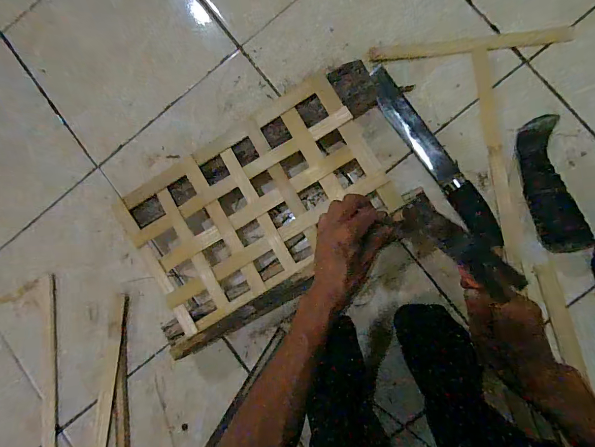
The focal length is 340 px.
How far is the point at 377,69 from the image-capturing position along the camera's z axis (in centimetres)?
50.8

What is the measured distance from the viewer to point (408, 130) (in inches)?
19.28

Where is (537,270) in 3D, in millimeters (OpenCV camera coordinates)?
(329, 64, 467)

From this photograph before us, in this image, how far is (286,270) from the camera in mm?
463

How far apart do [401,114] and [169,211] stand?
1.182 ft

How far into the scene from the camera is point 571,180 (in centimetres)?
46.2

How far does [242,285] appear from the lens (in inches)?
18.34

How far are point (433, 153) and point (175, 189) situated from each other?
1.208ft

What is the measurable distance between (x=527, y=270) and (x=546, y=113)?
219 millimetres

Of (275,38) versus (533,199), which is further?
(275,38)

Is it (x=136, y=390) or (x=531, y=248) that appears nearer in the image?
(x=531, y=248)

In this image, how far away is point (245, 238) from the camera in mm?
471

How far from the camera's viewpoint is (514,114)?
1.565 ft

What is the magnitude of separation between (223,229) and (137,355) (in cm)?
25.3

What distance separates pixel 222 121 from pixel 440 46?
1.125 feet

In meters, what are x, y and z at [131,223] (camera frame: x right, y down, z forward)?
(-0.235, 0.000, 0.481)

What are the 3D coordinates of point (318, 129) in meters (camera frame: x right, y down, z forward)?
(0.028, -0.127, 0.462)

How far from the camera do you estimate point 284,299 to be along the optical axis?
1.545 feet

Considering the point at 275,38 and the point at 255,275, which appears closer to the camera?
the point at 255,275

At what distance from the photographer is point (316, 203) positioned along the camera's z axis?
0.456 meters

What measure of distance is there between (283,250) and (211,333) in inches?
5.88
